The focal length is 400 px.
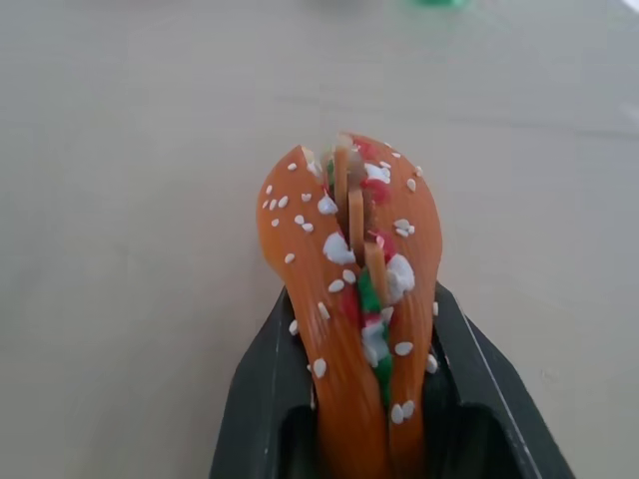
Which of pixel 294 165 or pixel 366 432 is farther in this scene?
pixel 294 165

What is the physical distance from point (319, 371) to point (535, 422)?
0.03 metres

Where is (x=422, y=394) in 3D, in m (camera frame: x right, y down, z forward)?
(0.017, 0.024, 0.061)

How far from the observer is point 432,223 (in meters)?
0.08

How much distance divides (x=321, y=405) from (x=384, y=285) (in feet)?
0.07

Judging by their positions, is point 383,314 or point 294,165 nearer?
point 383,314

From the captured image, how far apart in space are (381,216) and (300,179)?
0.83 inches

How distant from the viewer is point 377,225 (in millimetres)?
72

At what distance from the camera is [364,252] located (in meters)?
0.07

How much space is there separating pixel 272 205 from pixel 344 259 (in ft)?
0.08

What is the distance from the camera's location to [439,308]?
74mm

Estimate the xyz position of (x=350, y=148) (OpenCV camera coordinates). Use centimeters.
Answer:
(0.8, -2.0, 8.6)

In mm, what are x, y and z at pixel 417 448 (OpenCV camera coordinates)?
(16, 32, 59)

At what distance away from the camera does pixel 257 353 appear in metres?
0.07

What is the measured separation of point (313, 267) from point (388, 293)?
0.045ft

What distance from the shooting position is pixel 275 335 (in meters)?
0.07

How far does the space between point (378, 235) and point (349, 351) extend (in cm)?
2.2

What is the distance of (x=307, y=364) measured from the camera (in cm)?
6.3

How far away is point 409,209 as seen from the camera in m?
0.08

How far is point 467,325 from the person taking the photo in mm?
70

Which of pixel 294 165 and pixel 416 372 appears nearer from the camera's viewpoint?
pixel 416 372
